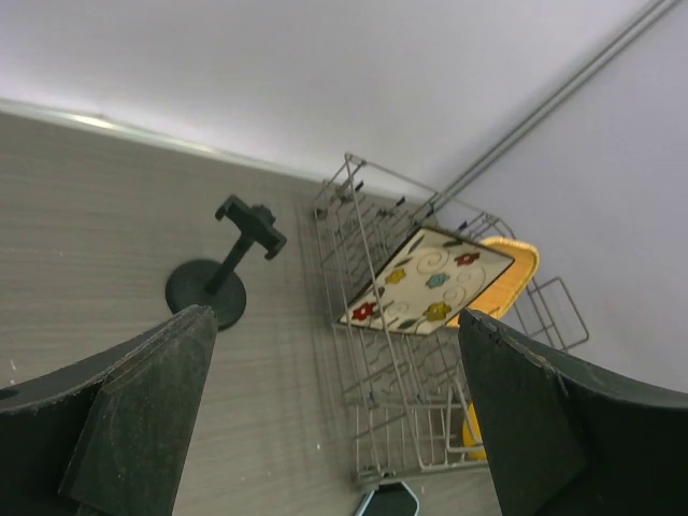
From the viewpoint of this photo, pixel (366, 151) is 36.5 in away.
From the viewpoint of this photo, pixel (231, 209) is 17.3 in away.
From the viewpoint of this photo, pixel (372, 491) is 22.5 in away.
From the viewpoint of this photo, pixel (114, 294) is 20.8 in away.
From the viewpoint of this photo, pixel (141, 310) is 21.1 in away.
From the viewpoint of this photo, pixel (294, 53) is 26.7 in away.
